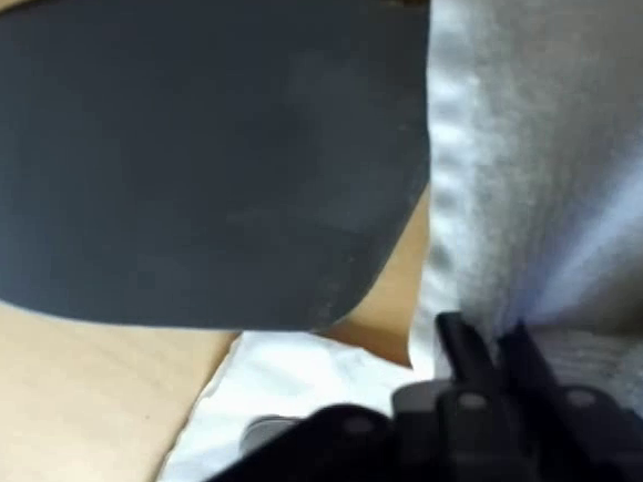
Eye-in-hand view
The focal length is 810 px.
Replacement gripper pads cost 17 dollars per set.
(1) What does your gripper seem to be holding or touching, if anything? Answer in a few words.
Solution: A pale grey cloth
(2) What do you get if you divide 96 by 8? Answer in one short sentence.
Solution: 96 divided by 8 is 12.
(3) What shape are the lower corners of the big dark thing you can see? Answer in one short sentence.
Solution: Its lower corners are rounded.
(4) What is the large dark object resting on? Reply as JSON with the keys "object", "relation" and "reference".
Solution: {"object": "large dark object", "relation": "on", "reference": "light brown surface"}
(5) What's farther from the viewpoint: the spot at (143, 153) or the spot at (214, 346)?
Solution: spot at (214, 346)
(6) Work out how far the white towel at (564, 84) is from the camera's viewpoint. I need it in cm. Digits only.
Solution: 15.7
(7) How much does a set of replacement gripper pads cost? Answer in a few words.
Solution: 17 dollars per set
